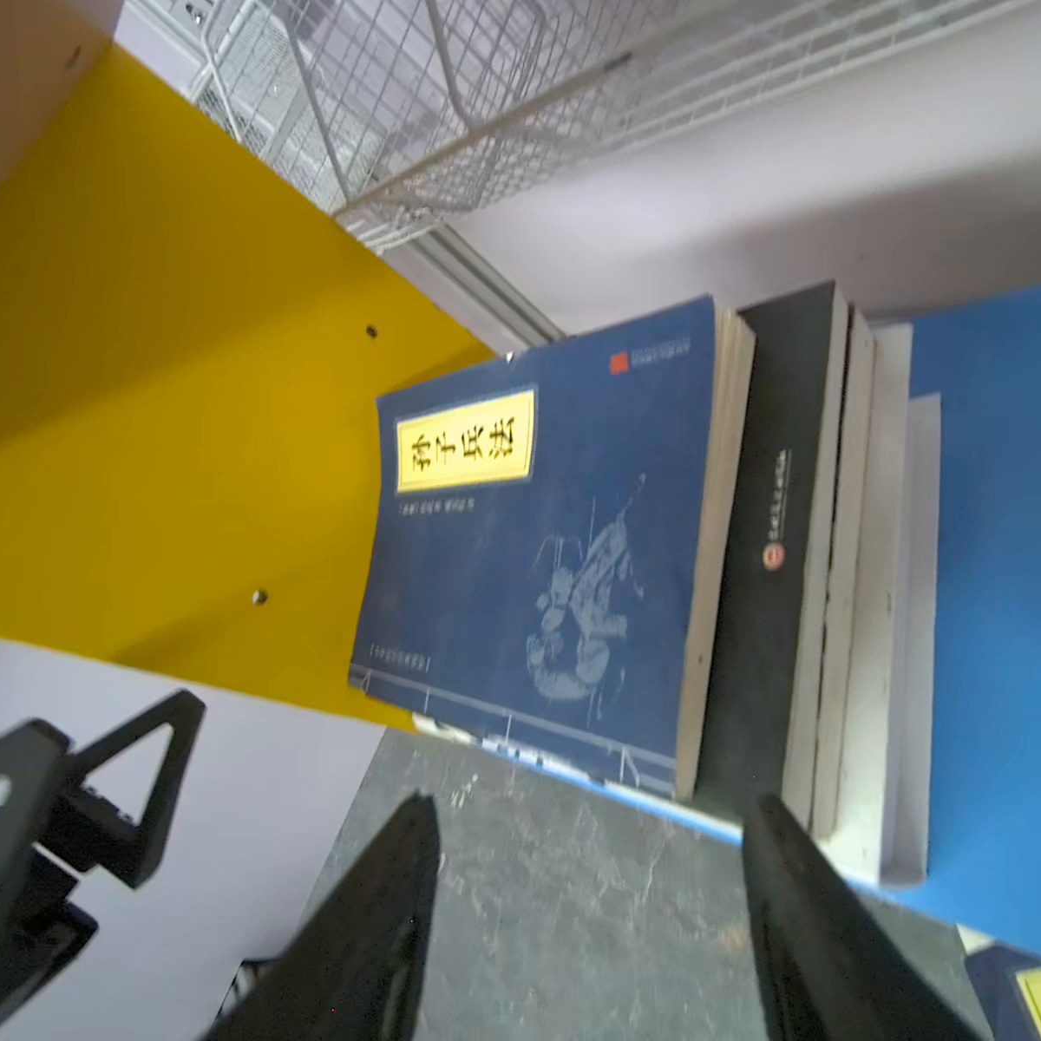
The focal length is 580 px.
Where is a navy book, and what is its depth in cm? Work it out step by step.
Pixel: (538, 558)
Opposite edges: (516, 745), (571, 338)
Apparent span = √((571 - 516)² + (745 - 338)²) = 411 px
Actual span ≈ 13.2 cm
Depth = focal length × actual span / apparent span = 580 × 13.2 / 411 = 18.6 cm
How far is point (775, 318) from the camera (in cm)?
18.3
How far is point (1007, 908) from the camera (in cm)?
15.5
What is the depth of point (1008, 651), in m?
0.176
